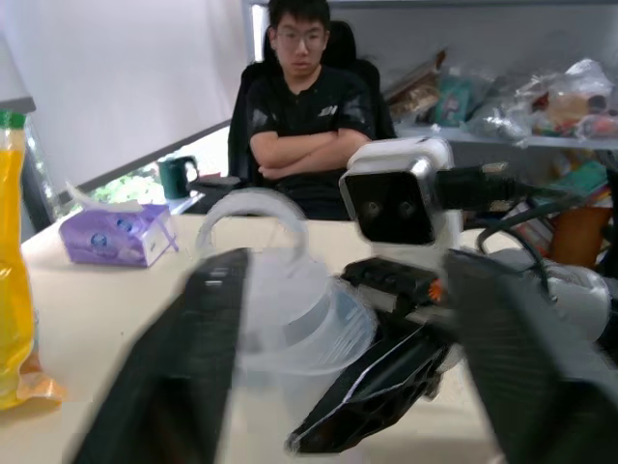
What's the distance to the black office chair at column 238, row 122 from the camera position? 128 centimeters
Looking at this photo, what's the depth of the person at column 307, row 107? 113 centimeters
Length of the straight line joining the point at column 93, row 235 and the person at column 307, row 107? 78 centimeters
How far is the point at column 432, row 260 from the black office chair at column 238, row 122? 120 centimeters
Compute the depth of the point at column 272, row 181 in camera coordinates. 116 centimeters
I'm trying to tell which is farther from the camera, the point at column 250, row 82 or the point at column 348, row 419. The point at column 250, row 82
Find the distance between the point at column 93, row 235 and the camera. 51 centimeters
